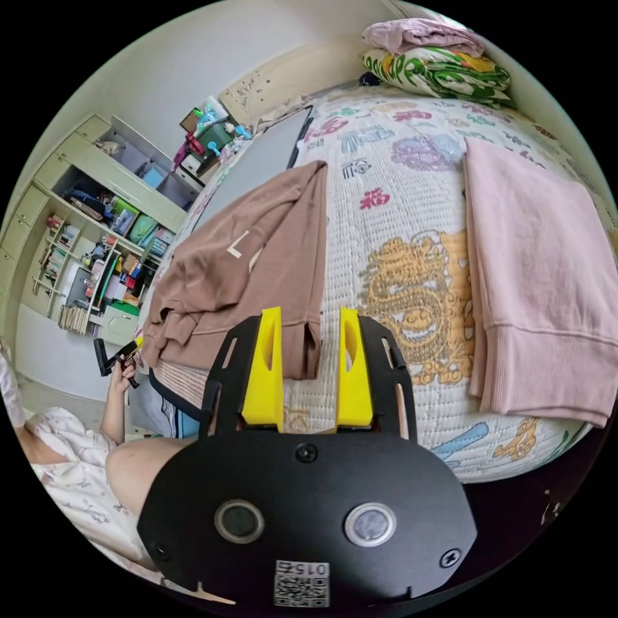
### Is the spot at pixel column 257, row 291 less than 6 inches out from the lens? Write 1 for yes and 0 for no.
0

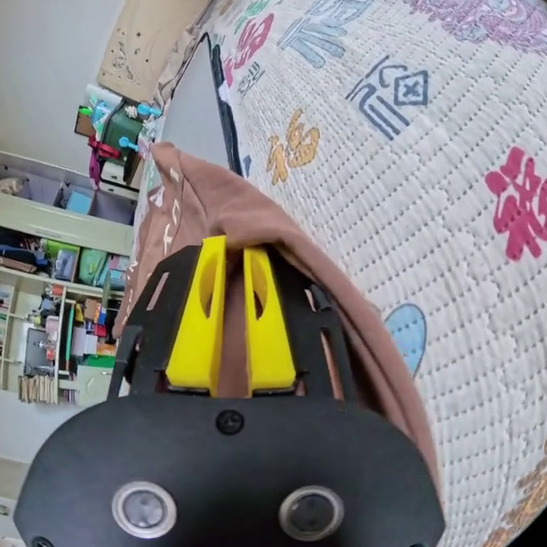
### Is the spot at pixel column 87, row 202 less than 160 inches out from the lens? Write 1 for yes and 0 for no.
1

